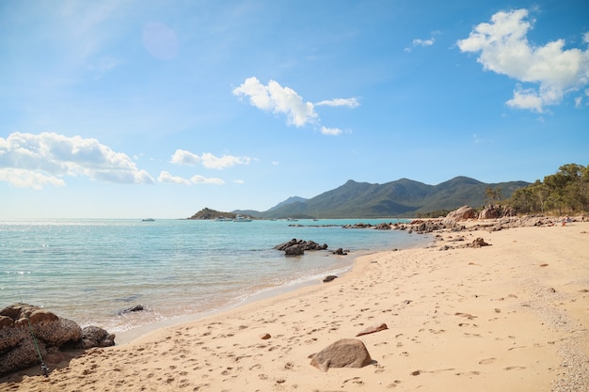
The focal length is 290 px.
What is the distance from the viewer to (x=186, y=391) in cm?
540

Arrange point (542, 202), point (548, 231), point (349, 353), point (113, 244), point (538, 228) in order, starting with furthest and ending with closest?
point (542, 202) → point (113, 244) → point (538, 228) → point (548, 231) → point (349, 353)

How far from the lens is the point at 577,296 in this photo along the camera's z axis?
766cm

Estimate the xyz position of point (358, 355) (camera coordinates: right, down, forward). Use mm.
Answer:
(1172, 2951, 5422)

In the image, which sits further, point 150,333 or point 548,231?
point 548,231

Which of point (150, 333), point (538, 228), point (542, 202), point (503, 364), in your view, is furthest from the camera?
point (542, 202)

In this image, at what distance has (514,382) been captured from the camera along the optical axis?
12.9 ft

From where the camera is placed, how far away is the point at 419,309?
8.50m

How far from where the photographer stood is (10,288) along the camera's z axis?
16219 millimetres

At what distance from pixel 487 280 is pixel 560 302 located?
157 inches

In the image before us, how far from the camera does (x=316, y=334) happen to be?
7758mm

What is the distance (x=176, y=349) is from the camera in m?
7.92

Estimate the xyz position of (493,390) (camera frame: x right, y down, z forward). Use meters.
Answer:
(2.61, 2.56, 3.86)

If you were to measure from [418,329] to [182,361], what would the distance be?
5.62 m

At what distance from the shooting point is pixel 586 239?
68.0ft

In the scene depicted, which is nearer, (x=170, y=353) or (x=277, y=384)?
(x=277, y=384)

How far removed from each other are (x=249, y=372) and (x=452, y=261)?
16.5 m

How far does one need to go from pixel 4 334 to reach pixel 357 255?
2898cm

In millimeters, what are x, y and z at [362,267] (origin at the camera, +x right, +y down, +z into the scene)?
(5091, 5337, 21938)

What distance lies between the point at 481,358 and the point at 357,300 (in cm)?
668

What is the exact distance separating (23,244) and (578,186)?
9896cm

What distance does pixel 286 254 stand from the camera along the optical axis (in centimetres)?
3381

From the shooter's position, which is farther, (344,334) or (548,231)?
(548,231)
